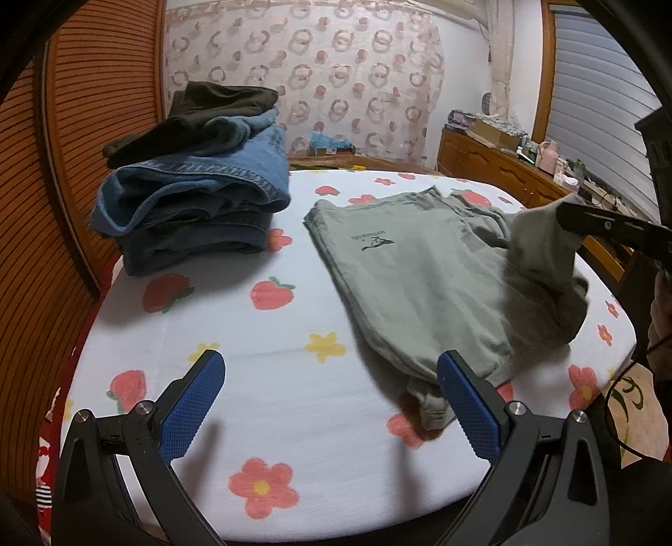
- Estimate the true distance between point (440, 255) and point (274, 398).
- Estimated: 0.6 feet.
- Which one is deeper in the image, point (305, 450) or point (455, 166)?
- Point (455, 166) sits farther back.
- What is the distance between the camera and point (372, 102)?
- 5.6 feet.
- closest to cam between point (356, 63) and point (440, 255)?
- That would be point (440, 255).
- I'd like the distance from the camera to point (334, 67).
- That's 4.9 feet.
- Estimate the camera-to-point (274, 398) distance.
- I'd estimate 0.5 feet.
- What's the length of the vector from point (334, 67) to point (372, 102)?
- It's about 1.4 feet.
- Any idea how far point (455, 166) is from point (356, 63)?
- It's about 3.9 feet.
